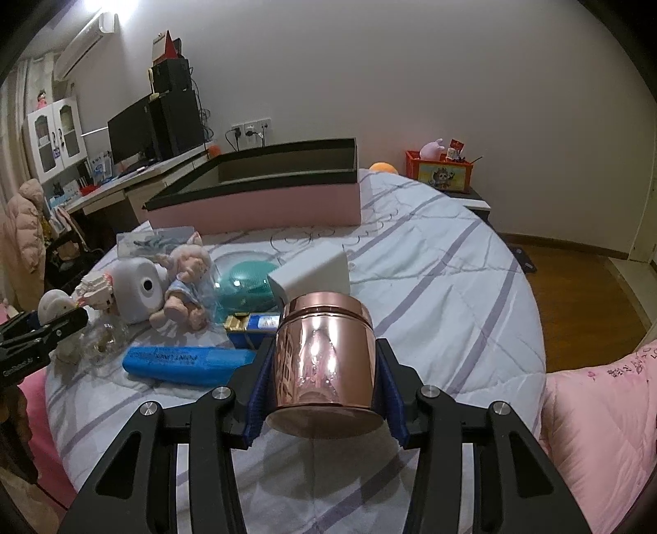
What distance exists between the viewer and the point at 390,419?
7.5 cm

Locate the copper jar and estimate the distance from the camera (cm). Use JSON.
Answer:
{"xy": [325, 357], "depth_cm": 8.7}

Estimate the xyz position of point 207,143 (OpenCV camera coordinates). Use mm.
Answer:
(-677, -805, 1206)

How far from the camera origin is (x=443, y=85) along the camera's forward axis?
0.919m

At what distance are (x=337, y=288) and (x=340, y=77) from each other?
4.398 ft

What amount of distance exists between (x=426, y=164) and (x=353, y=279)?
3.708 feet

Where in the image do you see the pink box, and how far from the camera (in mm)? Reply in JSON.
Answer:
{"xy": [263, 206], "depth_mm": 259}

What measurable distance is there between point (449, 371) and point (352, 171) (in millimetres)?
193

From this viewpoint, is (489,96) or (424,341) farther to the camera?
(489,96)

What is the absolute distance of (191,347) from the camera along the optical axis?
0.472ft

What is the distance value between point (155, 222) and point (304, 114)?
47.28 inches

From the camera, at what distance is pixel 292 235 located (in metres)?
0.255

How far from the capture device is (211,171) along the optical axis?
422mm

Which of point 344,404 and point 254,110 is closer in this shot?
point 344,404

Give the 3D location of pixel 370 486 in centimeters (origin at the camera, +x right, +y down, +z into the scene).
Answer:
(2.1, 8.9, 8.2)

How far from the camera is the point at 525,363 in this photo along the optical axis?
0.376 feet

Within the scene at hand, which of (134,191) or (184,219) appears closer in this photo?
(184,219)

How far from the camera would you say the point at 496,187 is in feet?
4.025

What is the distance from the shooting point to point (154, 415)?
0.057 meters
